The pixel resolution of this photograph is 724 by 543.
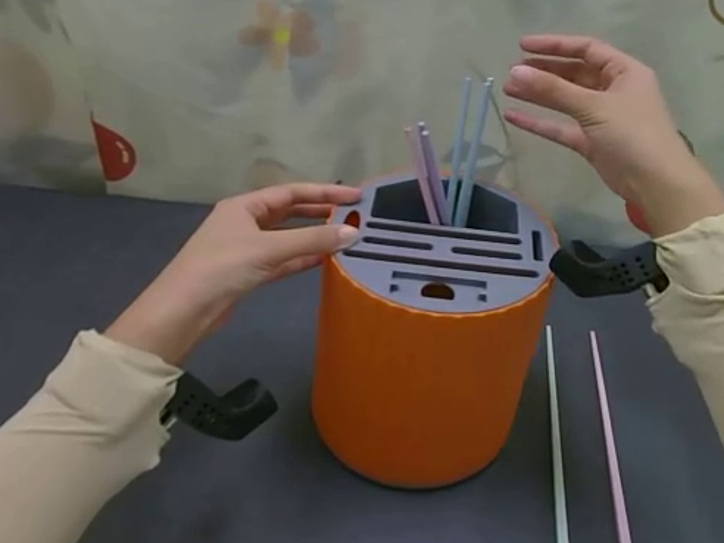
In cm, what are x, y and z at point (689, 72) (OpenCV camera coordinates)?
(29.0, -19.4, 60.8)

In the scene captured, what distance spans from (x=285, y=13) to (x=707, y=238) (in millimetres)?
441

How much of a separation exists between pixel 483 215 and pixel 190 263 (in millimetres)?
196

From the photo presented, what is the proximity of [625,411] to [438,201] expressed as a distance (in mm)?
290

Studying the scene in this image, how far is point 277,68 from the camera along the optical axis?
67.6cm

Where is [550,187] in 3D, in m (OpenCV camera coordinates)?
(0.193, -0.095, 0.728)

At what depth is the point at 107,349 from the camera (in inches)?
15.58

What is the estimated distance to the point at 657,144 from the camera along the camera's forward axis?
38.8 cm

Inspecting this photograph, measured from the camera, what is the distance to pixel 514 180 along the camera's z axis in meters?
0.748

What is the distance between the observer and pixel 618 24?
0.590 m

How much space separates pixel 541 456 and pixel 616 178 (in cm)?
27.2

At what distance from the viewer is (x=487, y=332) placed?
428 mm

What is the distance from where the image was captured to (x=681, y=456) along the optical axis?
1.903 feet

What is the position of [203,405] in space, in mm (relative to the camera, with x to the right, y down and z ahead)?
(-85, 79, 426)

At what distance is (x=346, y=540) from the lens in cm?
53.3

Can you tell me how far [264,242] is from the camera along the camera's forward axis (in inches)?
16.97

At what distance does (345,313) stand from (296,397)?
0.196 m

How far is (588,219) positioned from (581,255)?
0.335m
